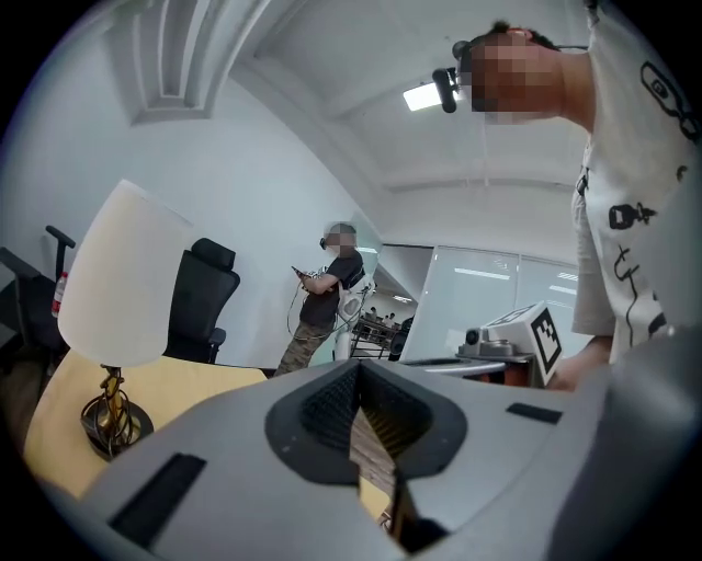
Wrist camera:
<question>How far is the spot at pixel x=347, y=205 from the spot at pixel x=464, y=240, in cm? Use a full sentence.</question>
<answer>The segment joining the spot at pixel x=347, y=205 and the spot at pixel x=464, y=240 has a length of 161 cm.</answer>
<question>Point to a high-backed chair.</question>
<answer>x=202, y=295</answer>
